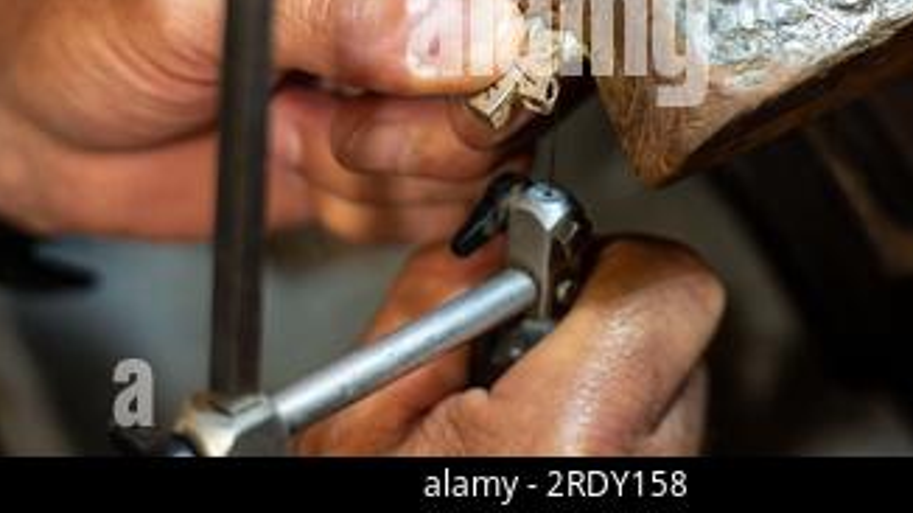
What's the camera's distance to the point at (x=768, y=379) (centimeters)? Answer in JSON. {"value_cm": 73.3}
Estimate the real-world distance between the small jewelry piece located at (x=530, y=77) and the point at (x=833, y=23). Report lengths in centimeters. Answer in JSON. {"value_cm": 6.6}
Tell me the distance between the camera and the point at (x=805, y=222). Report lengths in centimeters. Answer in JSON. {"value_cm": 69.7}
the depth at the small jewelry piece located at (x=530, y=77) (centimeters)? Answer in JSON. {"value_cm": 54.5}
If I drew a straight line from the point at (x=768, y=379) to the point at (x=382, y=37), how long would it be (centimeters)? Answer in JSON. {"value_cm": 21.9}
